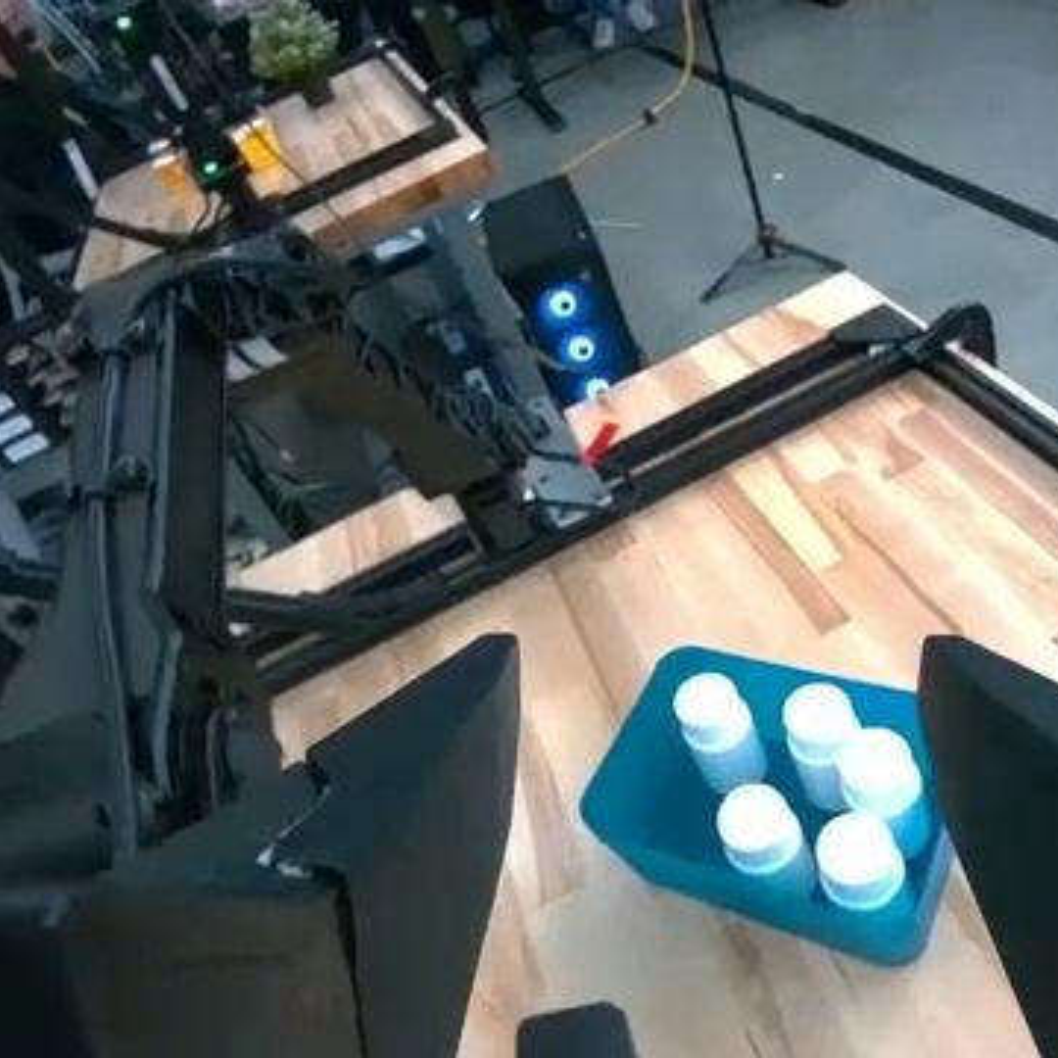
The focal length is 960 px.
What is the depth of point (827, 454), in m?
0.766
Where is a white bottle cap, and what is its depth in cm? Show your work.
Location: (862, 862)
Edge pixels: (835, 818), (878, 905)
Span in pixels = √((878 - 835)² + (905 - 818)²) = 97 px
Real span ≈ 4.2 cm
Depth = focal length · real span / span in pixels = 960 · 4.2 / 97 = 41.6 cm
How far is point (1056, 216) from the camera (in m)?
2.532
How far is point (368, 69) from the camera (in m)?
2.295
